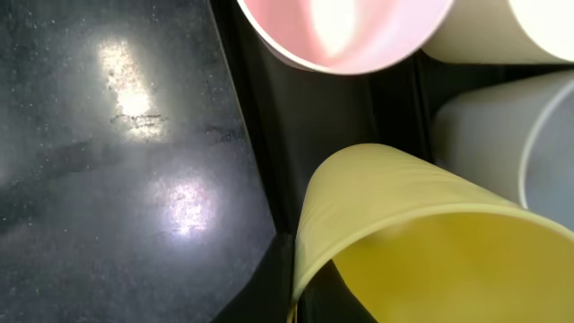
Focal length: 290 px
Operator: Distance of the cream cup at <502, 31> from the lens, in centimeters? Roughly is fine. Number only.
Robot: 11
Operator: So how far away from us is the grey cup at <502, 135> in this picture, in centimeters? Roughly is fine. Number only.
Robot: 12
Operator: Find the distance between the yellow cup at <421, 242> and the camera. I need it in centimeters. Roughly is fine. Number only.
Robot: 12
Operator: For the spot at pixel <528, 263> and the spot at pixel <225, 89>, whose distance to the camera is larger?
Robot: spot at pixel <225, 89>
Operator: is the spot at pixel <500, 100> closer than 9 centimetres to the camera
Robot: Nope.
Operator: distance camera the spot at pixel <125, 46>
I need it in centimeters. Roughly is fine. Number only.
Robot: 17
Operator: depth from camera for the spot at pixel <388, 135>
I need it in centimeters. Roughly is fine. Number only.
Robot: 17
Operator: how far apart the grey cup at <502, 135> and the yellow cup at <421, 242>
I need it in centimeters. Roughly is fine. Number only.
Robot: 6
